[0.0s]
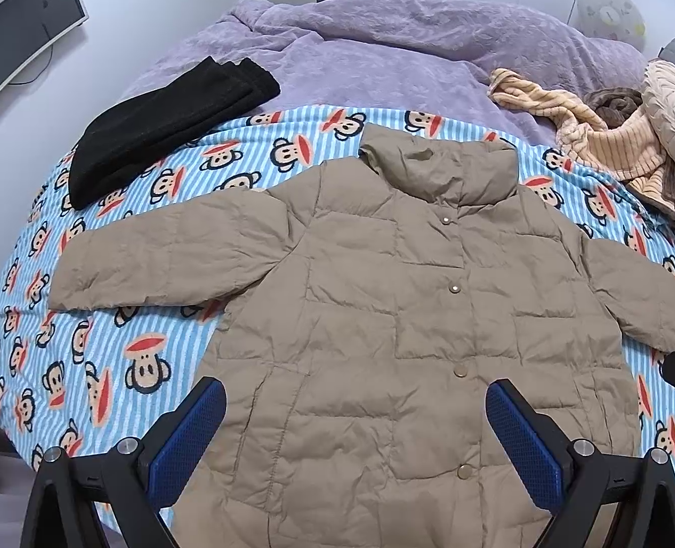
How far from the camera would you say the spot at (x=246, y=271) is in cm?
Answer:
35.6 centimeters
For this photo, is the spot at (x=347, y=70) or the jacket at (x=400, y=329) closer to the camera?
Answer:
the jacket at (x=400, y=329)
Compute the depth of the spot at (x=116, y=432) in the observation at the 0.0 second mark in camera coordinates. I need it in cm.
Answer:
27.8 centimeters
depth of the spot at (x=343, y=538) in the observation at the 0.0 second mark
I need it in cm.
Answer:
20.6 centimeters
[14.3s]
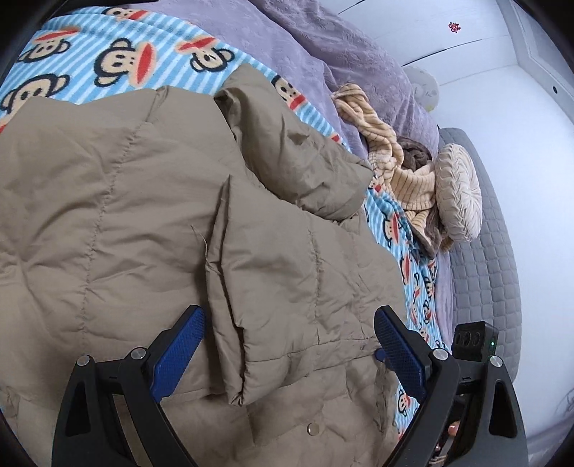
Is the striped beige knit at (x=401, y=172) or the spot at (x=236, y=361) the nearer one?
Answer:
the spot at (x=236, y=361)
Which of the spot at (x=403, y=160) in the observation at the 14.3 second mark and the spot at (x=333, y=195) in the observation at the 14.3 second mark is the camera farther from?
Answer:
the spot at (x=403, y=160) in the observation at the 14.3 second mark
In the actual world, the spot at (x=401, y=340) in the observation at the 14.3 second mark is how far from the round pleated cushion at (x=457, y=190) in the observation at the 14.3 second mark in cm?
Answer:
70.1 centimeters
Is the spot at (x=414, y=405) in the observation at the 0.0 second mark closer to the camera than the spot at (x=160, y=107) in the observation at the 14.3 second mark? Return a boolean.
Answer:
false
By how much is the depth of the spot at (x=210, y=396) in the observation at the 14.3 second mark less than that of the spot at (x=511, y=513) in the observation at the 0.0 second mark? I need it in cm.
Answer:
8.0 centimeters
